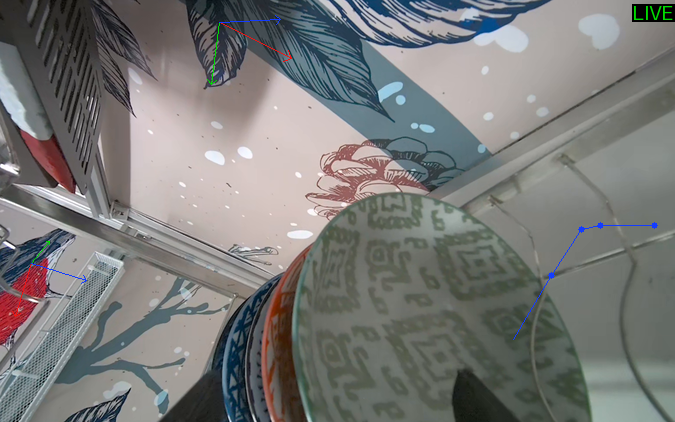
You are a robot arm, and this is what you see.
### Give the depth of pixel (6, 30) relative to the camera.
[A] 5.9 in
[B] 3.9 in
A

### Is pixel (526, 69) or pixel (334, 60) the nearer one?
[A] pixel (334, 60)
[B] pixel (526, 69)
B

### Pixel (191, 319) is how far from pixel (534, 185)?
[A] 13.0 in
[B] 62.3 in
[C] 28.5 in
C

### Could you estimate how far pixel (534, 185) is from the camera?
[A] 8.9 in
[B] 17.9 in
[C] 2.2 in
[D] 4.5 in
A

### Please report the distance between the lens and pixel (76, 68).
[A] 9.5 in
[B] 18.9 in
A

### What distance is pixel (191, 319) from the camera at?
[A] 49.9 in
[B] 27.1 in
B

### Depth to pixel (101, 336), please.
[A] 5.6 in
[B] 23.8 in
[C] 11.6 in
B

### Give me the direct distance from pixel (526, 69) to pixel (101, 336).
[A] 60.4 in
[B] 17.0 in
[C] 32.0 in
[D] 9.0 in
C

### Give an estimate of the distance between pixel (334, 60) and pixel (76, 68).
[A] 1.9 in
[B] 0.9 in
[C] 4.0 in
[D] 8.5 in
D

